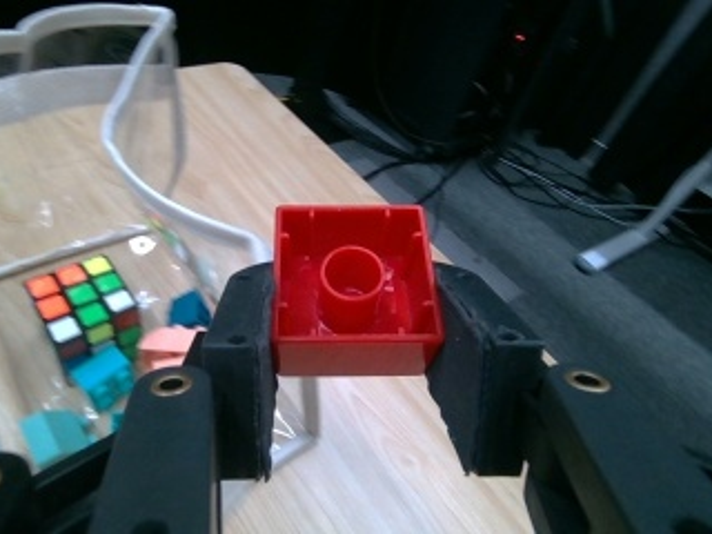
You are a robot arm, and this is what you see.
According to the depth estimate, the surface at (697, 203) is 1843 mm from the camera.
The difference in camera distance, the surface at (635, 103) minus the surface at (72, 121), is 1454 mm.
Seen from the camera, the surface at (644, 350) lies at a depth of 1473 mm.
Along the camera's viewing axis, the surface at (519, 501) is 350 mm out.
